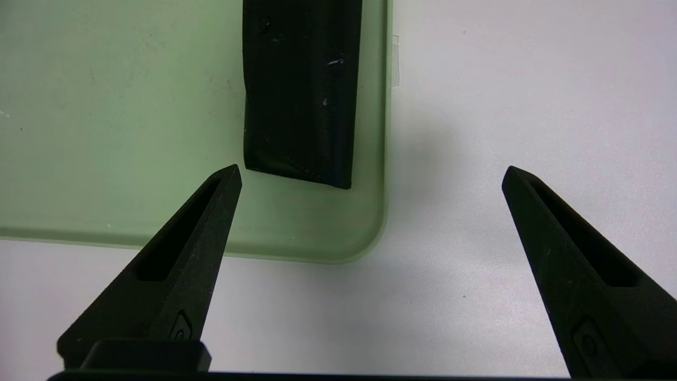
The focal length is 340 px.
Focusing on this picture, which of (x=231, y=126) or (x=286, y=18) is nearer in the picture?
(x=286, y=18)

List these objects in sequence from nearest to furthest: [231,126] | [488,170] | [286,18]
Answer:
[286,18]
[488,170]
[231,126]

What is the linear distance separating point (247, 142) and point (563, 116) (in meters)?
0.184

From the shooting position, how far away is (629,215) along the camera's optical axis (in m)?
0.189

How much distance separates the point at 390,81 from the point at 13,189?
311 millimetres

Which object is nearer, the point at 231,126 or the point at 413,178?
the point at 413,178

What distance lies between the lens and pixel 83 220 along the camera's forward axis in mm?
264

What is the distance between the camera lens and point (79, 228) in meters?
0.266

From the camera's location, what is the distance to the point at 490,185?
20.3 cm

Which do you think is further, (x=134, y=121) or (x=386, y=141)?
(x=134, y=121)

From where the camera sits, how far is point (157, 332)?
0.213 ft

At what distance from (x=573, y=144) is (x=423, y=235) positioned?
99mm

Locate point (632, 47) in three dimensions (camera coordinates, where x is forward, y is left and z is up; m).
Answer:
(0.183, -0.157, 0.078)

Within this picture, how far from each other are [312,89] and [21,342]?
0.333m

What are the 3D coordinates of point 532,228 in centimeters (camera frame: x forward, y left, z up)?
(9.7, -5.5, -1.0)

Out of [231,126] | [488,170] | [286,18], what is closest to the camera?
[286,18]

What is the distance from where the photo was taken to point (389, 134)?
0.210 metres

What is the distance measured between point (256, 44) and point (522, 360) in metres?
0.242

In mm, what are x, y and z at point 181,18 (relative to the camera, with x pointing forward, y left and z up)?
(234, 110, 119)

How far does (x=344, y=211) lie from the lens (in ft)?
0.724

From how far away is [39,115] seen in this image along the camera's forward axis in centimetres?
26.5

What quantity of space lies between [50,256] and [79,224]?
0.142ft

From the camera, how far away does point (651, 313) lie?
6.4 centimetres
